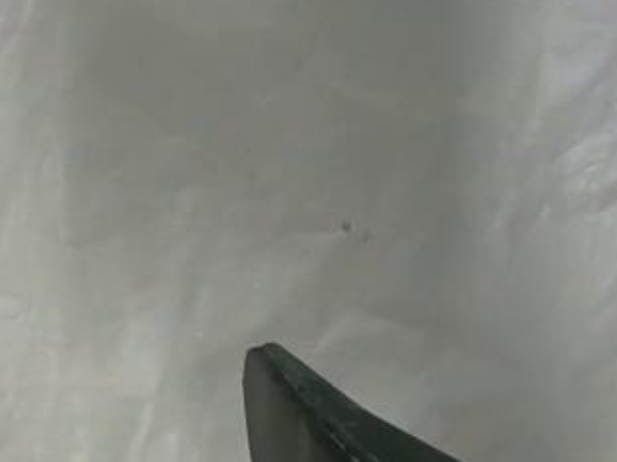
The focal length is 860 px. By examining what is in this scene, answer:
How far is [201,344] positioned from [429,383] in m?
0.064

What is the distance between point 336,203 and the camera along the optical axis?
9.38 inches

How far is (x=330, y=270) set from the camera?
0.243m

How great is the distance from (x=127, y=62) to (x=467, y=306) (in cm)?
11.3

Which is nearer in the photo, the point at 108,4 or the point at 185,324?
the point at 108,4

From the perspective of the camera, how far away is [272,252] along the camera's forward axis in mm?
242

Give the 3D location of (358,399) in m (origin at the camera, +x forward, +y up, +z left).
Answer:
(0.251, -0.048, -0.013)

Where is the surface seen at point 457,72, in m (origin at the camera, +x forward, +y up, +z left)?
(0.230, 0.040, -0.036)

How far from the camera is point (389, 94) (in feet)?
0.758

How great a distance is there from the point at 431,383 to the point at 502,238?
1.76 inches

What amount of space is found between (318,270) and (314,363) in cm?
2.8

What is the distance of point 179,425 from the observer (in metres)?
0.256

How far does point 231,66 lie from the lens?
0.230 metres

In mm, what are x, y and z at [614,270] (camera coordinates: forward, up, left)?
(241, -10, -76)

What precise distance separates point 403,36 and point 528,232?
60 millimetres

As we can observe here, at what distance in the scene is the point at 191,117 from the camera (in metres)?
0.234

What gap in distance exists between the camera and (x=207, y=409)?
255mm

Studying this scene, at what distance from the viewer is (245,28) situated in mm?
228

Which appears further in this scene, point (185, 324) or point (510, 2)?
point (185, 324)
